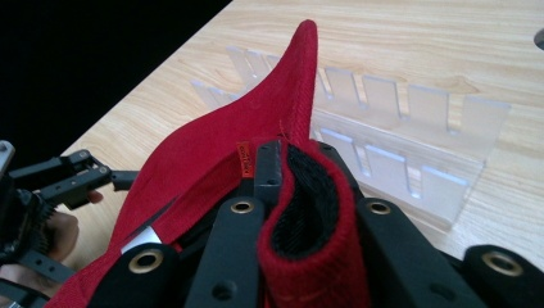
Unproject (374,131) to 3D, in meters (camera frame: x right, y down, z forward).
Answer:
(0.105, -0.023, 0.276)

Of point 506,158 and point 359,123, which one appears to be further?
point 359,123

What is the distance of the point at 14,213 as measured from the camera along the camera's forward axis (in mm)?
211

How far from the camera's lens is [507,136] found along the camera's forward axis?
22.9 cm

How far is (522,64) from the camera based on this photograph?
0.866 ft

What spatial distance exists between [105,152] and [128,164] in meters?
0.072

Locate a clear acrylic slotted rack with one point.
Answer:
(411, 121)

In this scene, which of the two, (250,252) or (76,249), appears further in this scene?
(76,249)

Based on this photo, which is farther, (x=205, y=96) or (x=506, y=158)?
(x=205, y=96)

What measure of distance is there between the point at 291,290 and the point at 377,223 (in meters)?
0.028

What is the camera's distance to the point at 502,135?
0.232 m

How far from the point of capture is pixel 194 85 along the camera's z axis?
0.328 m

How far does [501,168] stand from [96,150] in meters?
0.511

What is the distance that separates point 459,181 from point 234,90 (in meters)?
0.313

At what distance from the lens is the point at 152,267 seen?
0.189 feet

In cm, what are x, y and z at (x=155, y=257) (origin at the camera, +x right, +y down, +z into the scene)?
(-2.5, 2.3, 6.0)

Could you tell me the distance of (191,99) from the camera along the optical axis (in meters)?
0.429

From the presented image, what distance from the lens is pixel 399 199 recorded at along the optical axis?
0.230 metres
